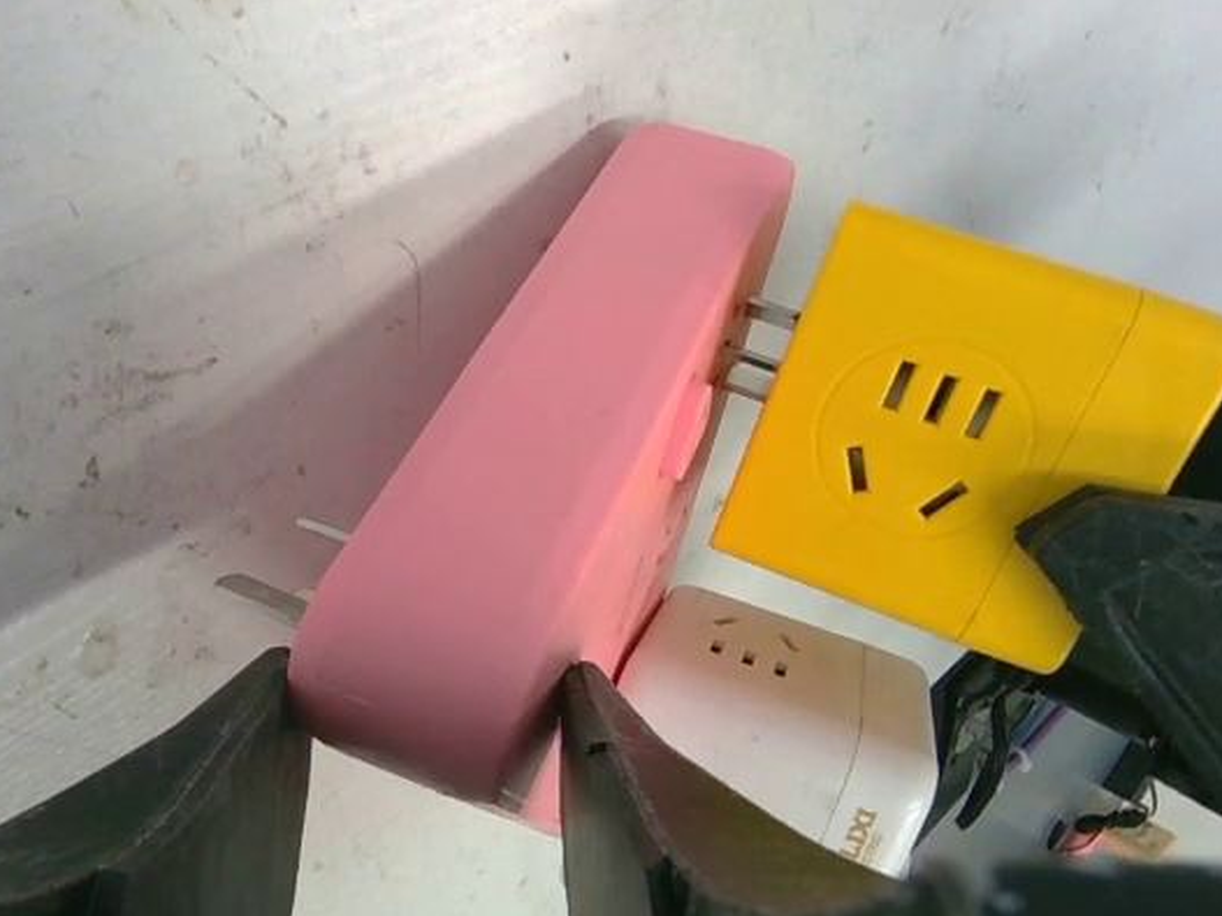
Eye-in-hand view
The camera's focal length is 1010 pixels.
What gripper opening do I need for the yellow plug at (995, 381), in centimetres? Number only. 5.0
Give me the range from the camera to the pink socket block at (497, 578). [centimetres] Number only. 12.8
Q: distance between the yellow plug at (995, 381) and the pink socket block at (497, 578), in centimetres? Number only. 8.3
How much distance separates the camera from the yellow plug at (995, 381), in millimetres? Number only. 149
